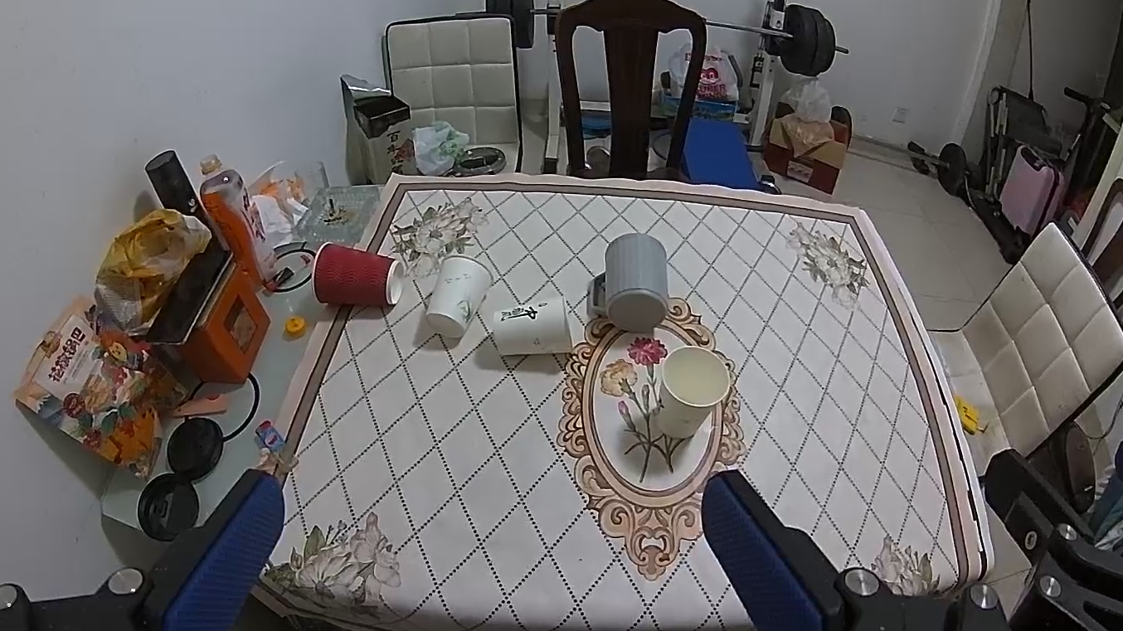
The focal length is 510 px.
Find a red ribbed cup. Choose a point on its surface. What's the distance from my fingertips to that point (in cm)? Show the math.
Where the fingertips would meet: pixel (488, 457), depth: about 13.1 cm
Red ribbed cup: pixel (355, 275), depth: about 66.5 cm
Ahead = object depth - fingertip depth = 66.5 - 13.1 = 53.4 cm
Right of the fingertips: about -17.9 cm
Down from the fingertips: about -10.0 cm
Total distance = sqrt(ahead^2 + right^2 + down^2) = sqrt(53.4^2 + (-17.9)^2 + (-10.0)^2) = 57.2 cm
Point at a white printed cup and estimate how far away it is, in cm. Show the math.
Position in the image: (530, 327)
Edges: (492, 335), (569, 323)
Size in the image = sqrt((569 - 492)^2 + (335 - 323)^2) = 78 px
Real size: about 9.2 cm
Depth = focal length * real size / size in the image = 510 * 9.2 / 78 = 60.2 cm
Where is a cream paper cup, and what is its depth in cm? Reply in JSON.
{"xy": [691, 400], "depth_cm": 47.2}
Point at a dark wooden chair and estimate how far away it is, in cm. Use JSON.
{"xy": [630, 84], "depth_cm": 127.8}
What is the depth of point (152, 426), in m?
0.569
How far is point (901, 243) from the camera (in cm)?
175.7
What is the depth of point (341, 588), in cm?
45.7
